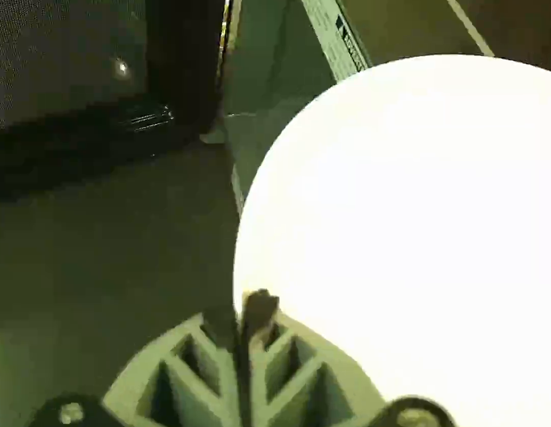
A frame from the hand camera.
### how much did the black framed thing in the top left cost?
i can't tell its price from a photo.

### distance from camera to the plate @ (514, 284)? Spell it out.
Nineteen centimetres.

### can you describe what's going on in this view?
a gripper with pale ribbed fingers reaches in from the bottom, right next to a very bright, white round object that fills much of the right side. the surface behind is dark, with a black framed panel at the top left. a pale strip with a dark printed label runs along the top.

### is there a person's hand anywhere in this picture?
no, there's no hand in view.

### Please compute the straight-line distance between the plate @ (514, 284) and the spot at pixel (331, 191). Spell it out.
Eight centimetres.

### What's the range from the camera to the spot at pixel (172, 268)? Spell it out.
Forty-six centimetres.

